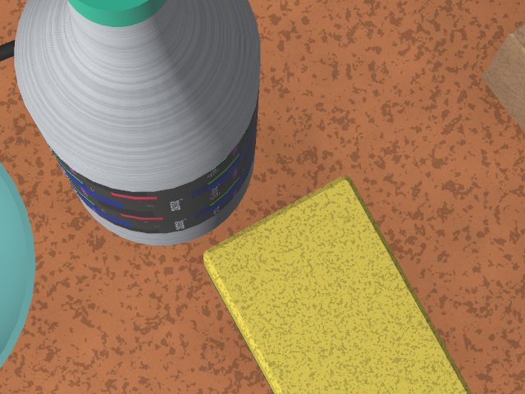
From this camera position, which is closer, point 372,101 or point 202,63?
point 202,63

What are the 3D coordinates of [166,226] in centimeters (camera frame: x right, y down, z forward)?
(-3.6, 1.1, 69.4)

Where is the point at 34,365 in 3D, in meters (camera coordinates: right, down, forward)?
(-0.091, 0.067, 0.746)

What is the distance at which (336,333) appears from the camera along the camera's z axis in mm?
711

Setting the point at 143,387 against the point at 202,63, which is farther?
the point at 143,387

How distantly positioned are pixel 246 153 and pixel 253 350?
98 millimetres

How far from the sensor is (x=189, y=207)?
66.1cm

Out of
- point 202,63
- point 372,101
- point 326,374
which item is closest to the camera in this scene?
point 202,63

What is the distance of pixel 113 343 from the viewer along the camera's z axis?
0.748 metres

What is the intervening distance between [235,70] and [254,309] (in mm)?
173

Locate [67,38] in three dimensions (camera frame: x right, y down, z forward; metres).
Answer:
(-0.055, -0.045, 0.529)

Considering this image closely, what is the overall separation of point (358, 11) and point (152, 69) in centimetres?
25.7

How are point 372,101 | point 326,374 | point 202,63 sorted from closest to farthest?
1. point 202,63
2. point 326,374
3. point 372,101

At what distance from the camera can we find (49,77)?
0.549m

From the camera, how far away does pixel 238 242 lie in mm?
716

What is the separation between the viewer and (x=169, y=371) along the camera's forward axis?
74.7cm

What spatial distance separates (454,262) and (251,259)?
0.091 metres

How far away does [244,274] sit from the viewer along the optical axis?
71.4 cm

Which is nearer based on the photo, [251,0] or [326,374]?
[326,374]

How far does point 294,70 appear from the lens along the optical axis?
765 mm

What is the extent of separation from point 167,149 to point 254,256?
0.161 meters

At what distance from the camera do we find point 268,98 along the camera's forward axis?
2.503 feet

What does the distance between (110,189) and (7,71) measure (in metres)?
0.171
